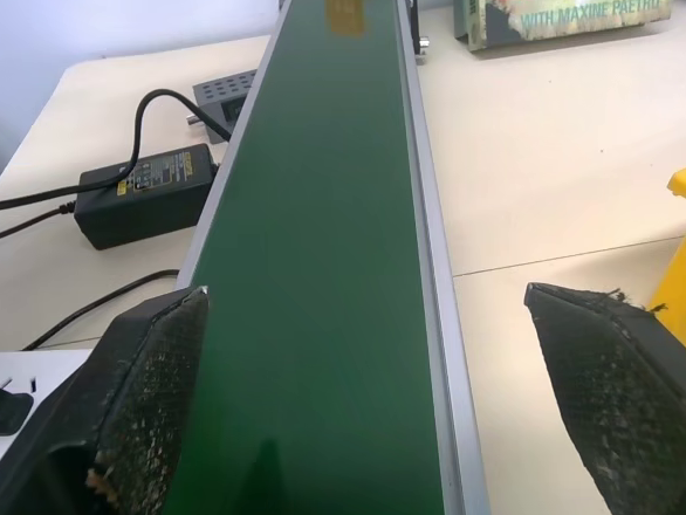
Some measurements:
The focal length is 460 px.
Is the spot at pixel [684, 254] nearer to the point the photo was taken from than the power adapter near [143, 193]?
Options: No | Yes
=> Yes
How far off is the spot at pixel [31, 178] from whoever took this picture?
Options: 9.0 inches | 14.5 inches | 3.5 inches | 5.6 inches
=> 14.5 inches
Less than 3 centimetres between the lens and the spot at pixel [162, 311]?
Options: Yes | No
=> No
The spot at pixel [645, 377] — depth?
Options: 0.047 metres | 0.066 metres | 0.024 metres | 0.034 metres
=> 0.066 metres
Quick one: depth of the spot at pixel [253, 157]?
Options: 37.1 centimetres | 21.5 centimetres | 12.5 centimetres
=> 21.5 centimetres
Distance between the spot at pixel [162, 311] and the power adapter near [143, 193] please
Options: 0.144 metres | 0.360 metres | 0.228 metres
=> 0.228 metres
